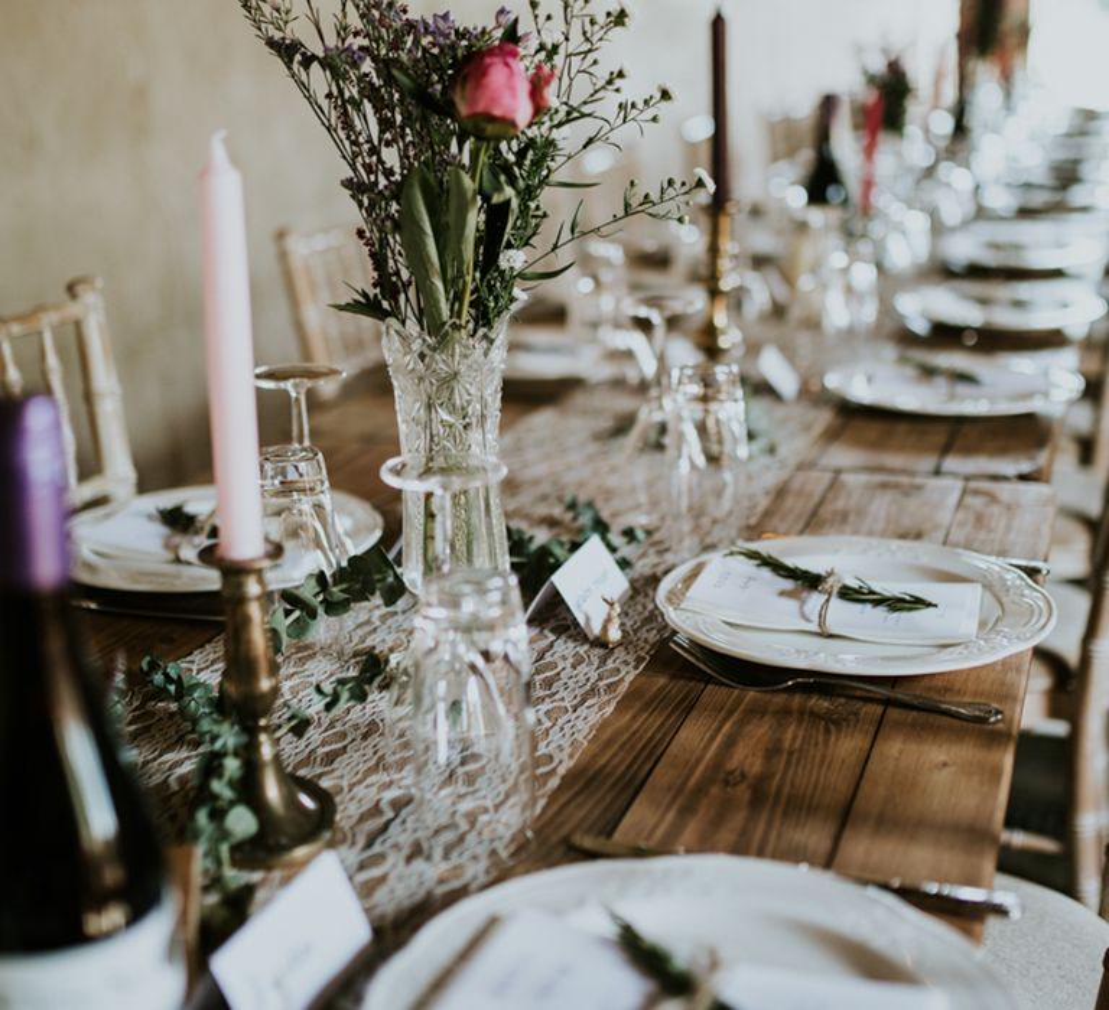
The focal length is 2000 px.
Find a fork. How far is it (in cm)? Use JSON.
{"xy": [833, 687], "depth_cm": 123.3}
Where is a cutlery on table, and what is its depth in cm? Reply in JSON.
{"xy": [896, 885], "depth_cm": 101.1}
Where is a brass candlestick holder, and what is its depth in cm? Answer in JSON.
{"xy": [253, 706], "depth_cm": 102.9}
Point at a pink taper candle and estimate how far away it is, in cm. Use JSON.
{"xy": [230, 355], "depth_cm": 97.1}
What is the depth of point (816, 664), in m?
1.23
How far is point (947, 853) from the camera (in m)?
1.05
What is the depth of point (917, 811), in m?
1.09
